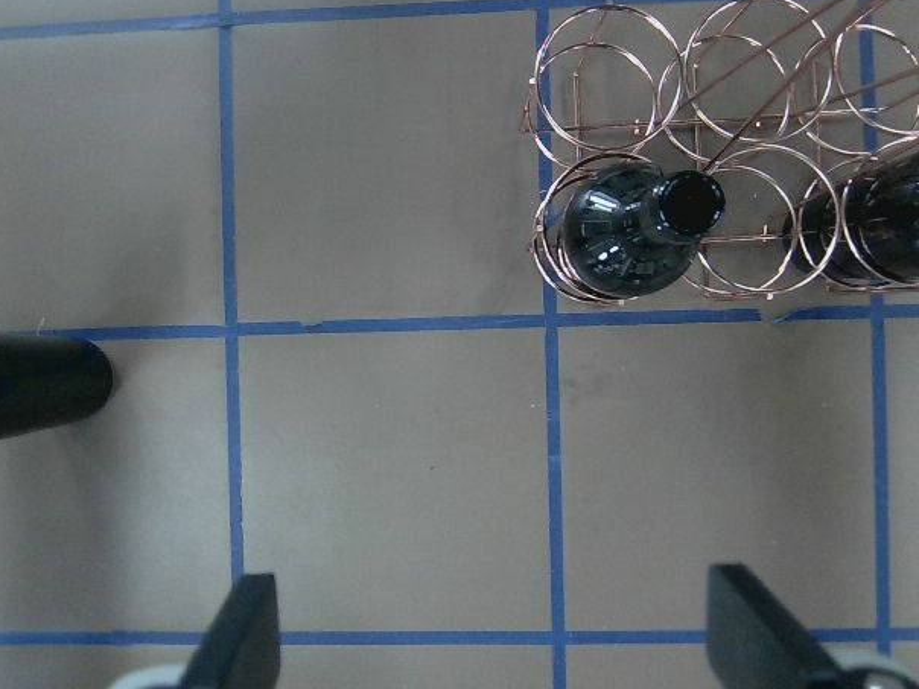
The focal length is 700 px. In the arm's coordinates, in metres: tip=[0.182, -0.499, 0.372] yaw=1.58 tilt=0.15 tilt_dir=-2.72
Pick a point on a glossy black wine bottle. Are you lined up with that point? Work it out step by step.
Glossy black wine bottle: at (11, 385)
Spot straight below the gripper: (484, 423)
Gap right in the image ≈ -0.291 m
Gap up in the image ≈ 0.039 m
Image right, in the arm's axes = (cos(yaw), sin(yaw)) = (cos(1.58), sin(1.58)) = (-0.009, 1.000)
Image up, in the arm's axes = (-sin(yaw), cos(yaw)) = (-1.000, -0.009)
Move = gap right × image right + gap up × image up = -0.291 × (-0.009, 1.000) + 0.039 × (-1.000, -0.009) = (-0.036, -0.291) m
New position = tip + move = (0.182, -0.499) + (-0.036, -0.291) = (0.146, -0.790) m
Distance to move = √((-0.036)² + (-0.291)²) = 0.293 m
Lined up (within 0.02 m)? 0.293 ≥ 0.02, so no
